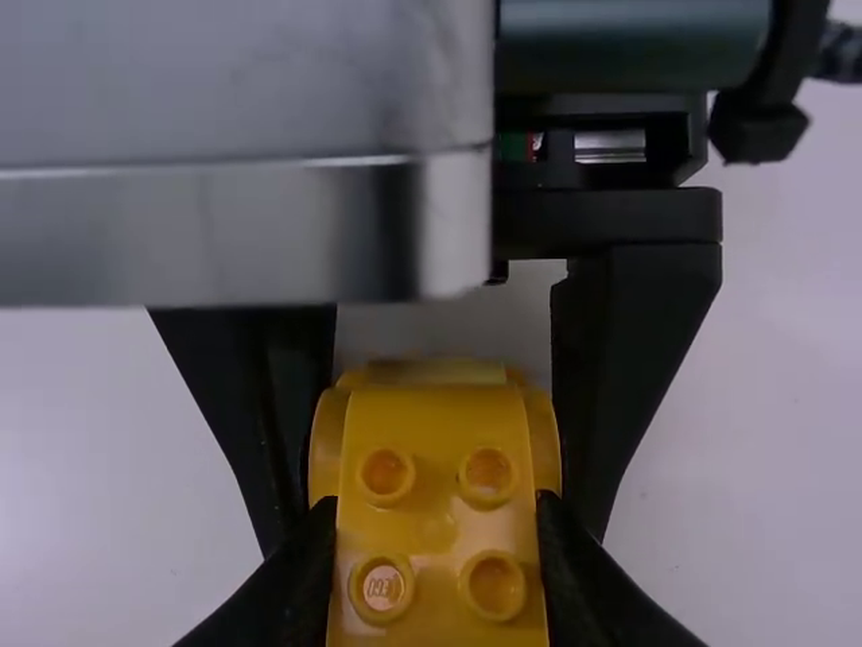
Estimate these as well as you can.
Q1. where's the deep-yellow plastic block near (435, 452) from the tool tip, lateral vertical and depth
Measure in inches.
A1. Left by 0.0 inches, up by 0.7 inches and back by 0.1 inches

